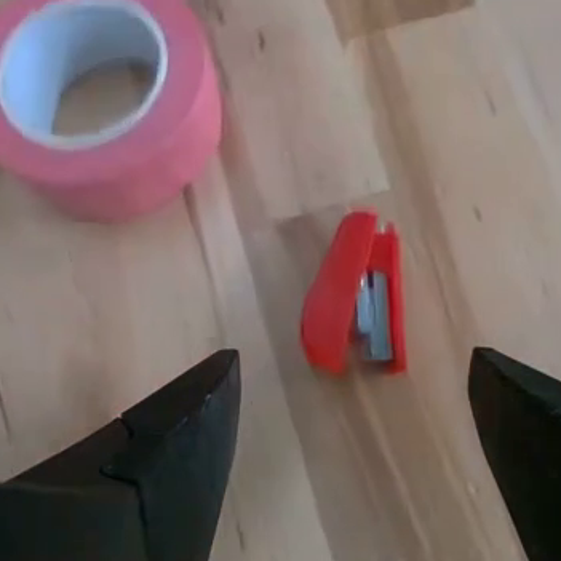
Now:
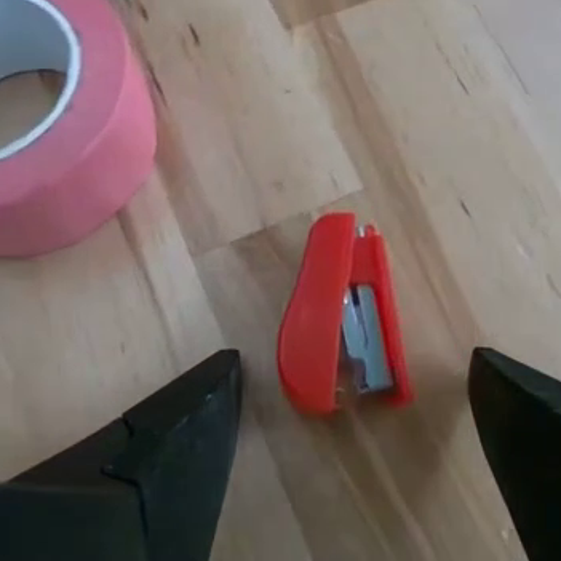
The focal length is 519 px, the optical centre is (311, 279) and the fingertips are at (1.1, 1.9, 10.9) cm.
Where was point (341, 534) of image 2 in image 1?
[336, 473]
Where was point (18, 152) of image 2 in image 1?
[112, 140]
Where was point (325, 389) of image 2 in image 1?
[336, 354]
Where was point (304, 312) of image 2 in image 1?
[325, 291]
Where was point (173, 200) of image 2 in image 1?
[230, 183]
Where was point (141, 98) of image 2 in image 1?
[216, 97]
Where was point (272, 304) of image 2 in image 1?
[302, 280]
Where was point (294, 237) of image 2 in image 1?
[328, 224]
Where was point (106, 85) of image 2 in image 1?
[185, 90]
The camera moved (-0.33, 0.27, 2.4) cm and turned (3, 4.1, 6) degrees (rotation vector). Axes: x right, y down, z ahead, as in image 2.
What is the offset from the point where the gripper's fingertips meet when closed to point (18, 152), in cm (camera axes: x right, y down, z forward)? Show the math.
Same point in image 1: (112, 140)
Lens distortion: small
Corrected for the turn = (112, 140) rotated by (-3, -4.1, -6) degrees = (58, 189)
Disparity in x = 58 - 18 = 40 px
Pixels from centre = 58 - 311 = -253 px
Depth = (focal length * move right - pixels from centre * move ahead) / disparity = (519 * (-0.33) - (-253) * 2.4) / 40 = (-171.27 - (-607.2)) / 40 = 435.93 / 40 = 10.9 cm
Right of the camera = (x - centre x) * depth / focal length = (18 - 311) * 10.9 / 519 = -6.2 cm
Down from the camera = (y - centre y) * depth / focal length = (152 - 279) * 10.9 / 519 = -2.7 cm
Offset = (right, down, depth) - fingertips = (-6.2, -2.7, 10.9) - (1.1, 1.9, 10.9) = (-7.3, -4.6, 0.0) cm
Is that point where the fingertips would close? no
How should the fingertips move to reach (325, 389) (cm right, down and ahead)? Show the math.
Same point in image 1: (336, 354)
Lens distortion: small
Corrected for the turn = (336, 354) rotated by (-3, -4.1, -6) degrees = (308, 381)
Disparity in x = 308 - 325 = -17 px
Pixels from centre = 308 - 311 = -3 px
Depth = (focal length * move right - pixels from centre * move ahead) / disparity = (519 * (-0.33) - (-3) * 2.4) / (-17) = (-171.27 - (-7.2)) / (-17) = -164.07 / (-17) = 9.7 cm
Right of the camera = (x - centre x) * depth / focal length = (325 - 311) * 9.7 / 519 = 0.3 cm
Down from the camera = (y - centre y) * depth / focal length = (389 - 279) * 9.7 / 519 = 2.1 cm
Offset = (right, down, depth) - fingertips = (0.3, 2.1, 9.7) - (1.1, 1.9, 10.9) = (-0.8, 0.2, -1.2) cm
Is that point where the fingertips would close? yes
